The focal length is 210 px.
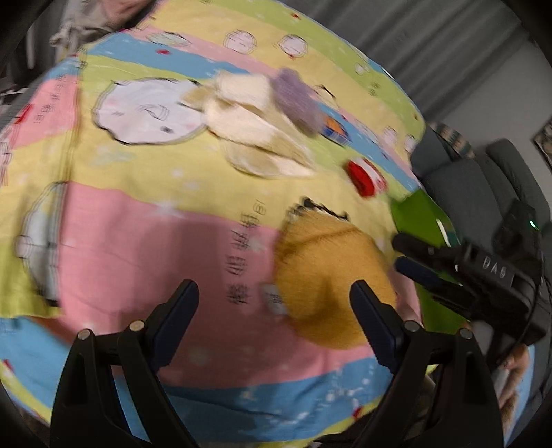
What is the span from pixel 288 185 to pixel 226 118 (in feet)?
0.324

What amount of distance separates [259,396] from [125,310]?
0.326 feet

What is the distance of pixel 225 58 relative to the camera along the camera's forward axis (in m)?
0.333

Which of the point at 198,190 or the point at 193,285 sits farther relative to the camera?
the point at 198,190

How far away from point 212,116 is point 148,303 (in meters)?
0.190

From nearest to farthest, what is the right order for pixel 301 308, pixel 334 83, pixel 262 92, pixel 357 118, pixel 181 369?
pixel 181 369
pixel 301 308
pixel 262 92
pixel 334 83
pixel 357 118

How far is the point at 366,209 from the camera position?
0.299 m

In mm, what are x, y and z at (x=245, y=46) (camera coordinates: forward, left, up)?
(381, 77, 449)

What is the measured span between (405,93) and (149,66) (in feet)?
2.715

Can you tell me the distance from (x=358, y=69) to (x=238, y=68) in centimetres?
40.7

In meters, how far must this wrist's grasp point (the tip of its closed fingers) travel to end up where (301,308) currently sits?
0.031

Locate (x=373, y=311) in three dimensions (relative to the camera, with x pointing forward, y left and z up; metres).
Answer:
(0.082, -0.043, -0.038)

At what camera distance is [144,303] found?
4.10 inches

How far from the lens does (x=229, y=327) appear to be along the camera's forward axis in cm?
12.3

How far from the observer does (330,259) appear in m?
0.149

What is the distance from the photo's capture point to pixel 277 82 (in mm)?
251

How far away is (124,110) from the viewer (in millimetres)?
157

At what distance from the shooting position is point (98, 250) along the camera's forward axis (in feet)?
0.331

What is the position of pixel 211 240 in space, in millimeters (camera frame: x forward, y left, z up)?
(152, 48, -11)

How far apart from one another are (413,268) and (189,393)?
0.222 m

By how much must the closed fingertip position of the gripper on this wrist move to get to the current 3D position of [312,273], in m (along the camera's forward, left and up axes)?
(0.013, -0.025, 0.002)

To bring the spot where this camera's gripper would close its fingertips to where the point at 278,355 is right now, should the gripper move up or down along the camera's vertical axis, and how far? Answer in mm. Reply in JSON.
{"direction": "down", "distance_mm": 54}

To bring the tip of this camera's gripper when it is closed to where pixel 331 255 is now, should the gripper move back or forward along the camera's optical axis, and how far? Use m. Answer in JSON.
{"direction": "forward", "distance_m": 0.020}

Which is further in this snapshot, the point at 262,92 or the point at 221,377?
the point at 262,92

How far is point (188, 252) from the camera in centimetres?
13.8

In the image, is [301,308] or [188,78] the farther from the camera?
[188,78]

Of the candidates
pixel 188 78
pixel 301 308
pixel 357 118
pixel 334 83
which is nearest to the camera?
pixel 301 308
